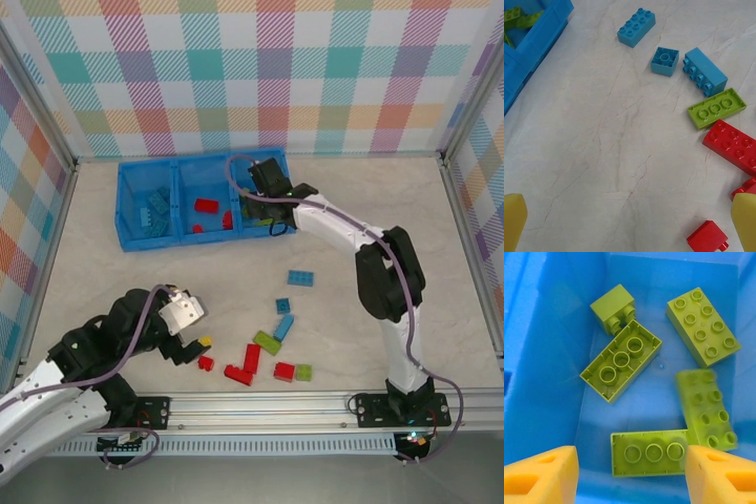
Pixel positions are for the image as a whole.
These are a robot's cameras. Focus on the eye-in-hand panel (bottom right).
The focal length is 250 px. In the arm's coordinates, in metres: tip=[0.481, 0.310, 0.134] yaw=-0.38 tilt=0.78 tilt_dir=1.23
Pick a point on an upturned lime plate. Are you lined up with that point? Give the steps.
Upturned lime plate: pixel (650, 453)
Going straight down, the gripper lands at: (635, 453)
Offset right in the picture ~ 0.012 m
Offset up in the picture ~ 0.000 m
Picture right, in the arm's axes = (cos(yaw), sin(yaw)) = (cos(-0.38), sin(-0.38)) = (0.929, -0.371)
Picture up, in the arm's axes = (-sin(yaw), cos(yaw)) = (0.371, 0.929)
Move = offset right * picture right + offset up * picture up = 0.012 * (0.929, -0.371) + 0.000 * (0.371, 0.929) = (0.011, -0.004) m
New position = tip + move = (0.481, 0.310) + (0.011, -0.004) = (0.492, 0.306) m
Distance to move = sqrt(0.011**2 + (-0.004)**2) = 0.012 m
Lined up (within 0.02 m)? 0.012 < 0.02, so yes
